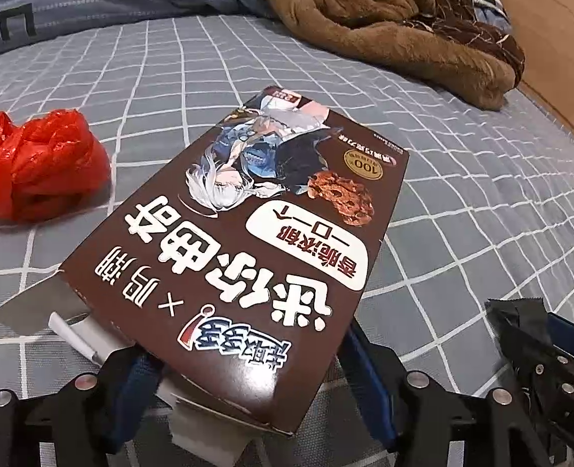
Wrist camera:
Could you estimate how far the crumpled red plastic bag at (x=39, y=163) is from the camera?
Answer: The camera is 10.6 centimetres from the crumpled red plastic bag at (x=39, y=163).
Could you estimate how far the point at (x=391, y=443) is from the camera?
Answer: The camera is 6.0 centimetres from the point at (x=391, y=443).
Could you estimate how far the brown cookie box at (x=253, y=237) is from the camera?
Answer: The camera is 9.9 centimetres from the brown cookie box at (x=253, y=237).
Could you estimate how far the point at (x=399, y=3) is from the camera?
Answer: The camera is 44.9 centimetres from the point at (x=399, y=3).
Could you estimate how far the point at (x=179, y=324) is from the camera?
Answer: The camera is 7.8 centimetres from the point at (x=179, y=324).
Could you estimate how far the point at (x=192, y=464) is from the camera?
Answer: The camera is 8.7 centimetres from the point at (x=192, y=464).
